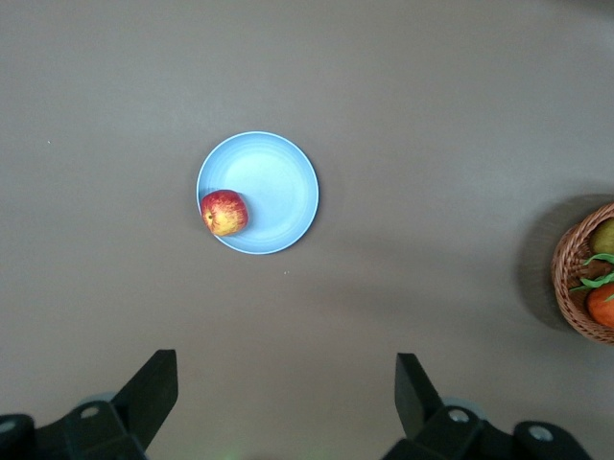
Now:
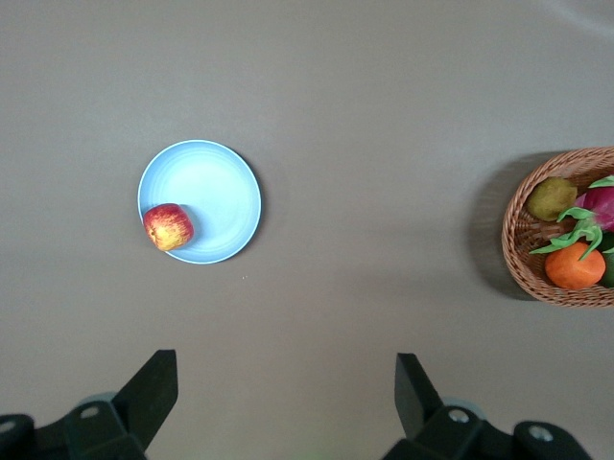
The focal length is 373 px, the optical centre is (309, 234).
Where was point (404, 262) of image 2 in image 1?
[449, 279]
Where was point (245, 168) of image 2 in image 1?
[306, 166]
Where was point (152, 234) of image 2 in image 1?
[209, 217]
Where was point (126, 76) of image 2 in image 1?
[203, 58]
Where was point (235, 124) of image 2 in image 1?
[304, 120]
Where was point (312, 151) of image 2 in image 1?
[376, 158]
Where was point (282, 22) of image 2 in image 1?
[366, 27]
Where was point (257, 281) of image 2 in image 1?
[302, 278]
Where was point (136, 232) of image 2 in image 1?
[190, 213]
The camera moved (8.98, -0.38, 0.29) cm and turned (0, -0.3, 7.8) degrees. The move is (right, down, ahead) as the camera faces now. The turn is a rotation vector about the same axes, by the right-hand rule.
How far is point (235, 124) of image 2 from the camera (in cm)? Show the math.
Match in image 1: (304, 120)
Lens distortion: small
Without the rotation = (304, 120) rotated by (0, 0.3, -7.8) degrees = (291, 122)
Parallax in x = 291 - 235 = 56 px
Pixels from centre = 291 - 309 = -18 px
Depth = (focal length * move right - pixels from centre * move ahead) / parallax = (373 * 8.98 - (-18) * 0.29) / 56 = (3349.54 - (-5.22)) / 56 = 3354.76 / 56 = 59.9 cm
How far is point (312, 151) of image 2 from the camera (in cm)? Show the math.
Match in image 1: (376, 158)
Lens distortion: small
Without the rotation = (376, 158) rotated by (0, 0.3, -7.8) degrees = (367, 149)
Parallax in x = 367 - 312 = 55 px
Pixels from centre = 367 - 309 = 58 px
Depth = (focal length * move right - pixels from centre * move ahead) / parallax = (373 * 8.98 - 58 * 0.29) / 55 = (3349.54 - 16.82) / 55 = 3332.72 / 55 = 60.6 cm
